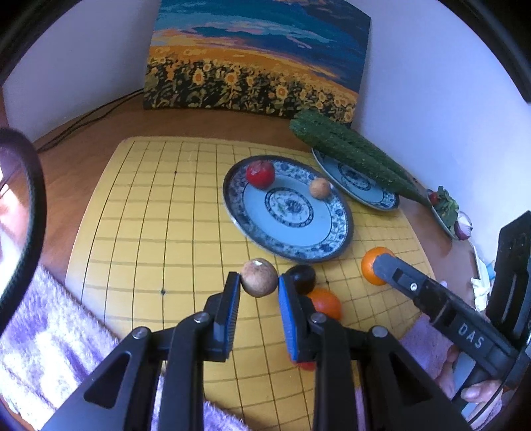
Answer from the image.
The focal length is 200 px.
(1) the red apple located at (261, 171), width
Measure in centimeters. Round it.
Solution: 3 cm
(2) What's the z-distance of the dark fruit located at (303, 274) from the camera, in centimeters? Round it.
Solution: 15 cm
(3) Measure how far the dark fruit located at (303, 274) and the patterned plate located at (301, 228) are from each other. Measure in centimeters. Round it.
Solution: 7 cm
